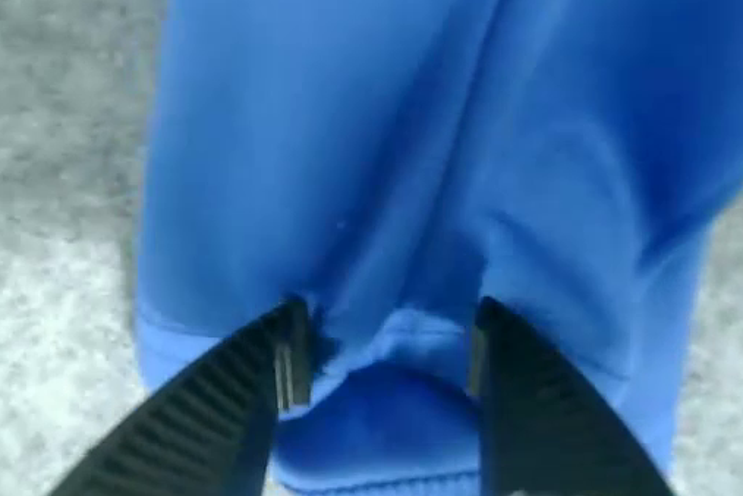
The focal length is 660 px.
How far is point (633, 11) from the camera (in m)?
0.123
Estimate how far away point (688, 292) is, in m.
0.137
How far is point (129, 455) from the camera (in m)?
0.091
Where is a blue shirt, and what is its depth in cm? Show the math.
Pixel: (422, 121)
Opposite edges: (141, 208), (721, 208)
Apparent span = 721 - 141 = 580 px
Actual span: about 11.7 cm
Distance from the camera = focal length * actual span / apparent span = 660 * 11.7 / 580 = 13.3 cm
